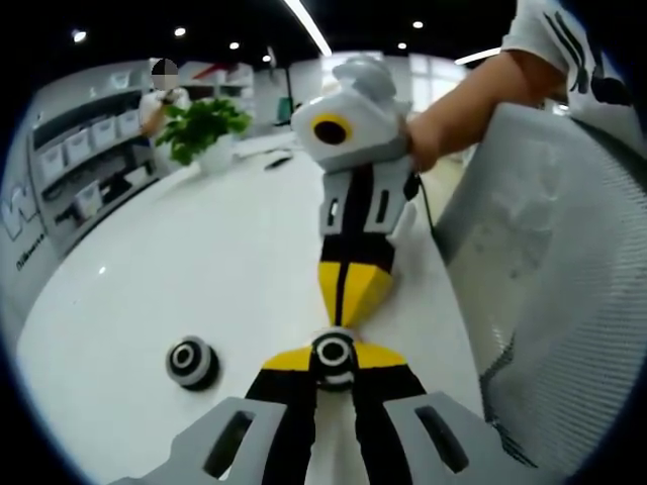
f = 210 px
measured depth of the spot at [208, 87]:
218cm.
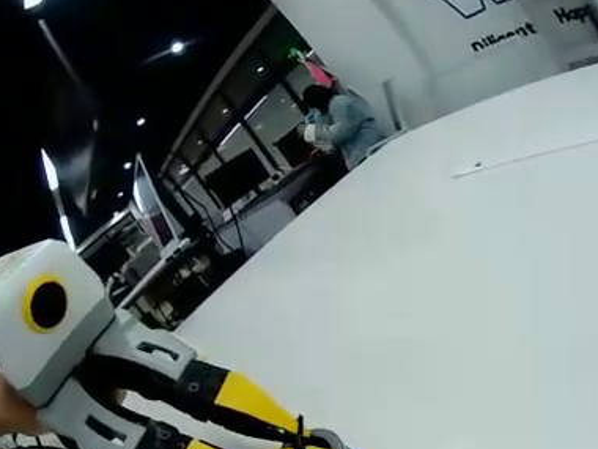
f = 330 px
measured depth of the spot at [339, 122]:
201cm.
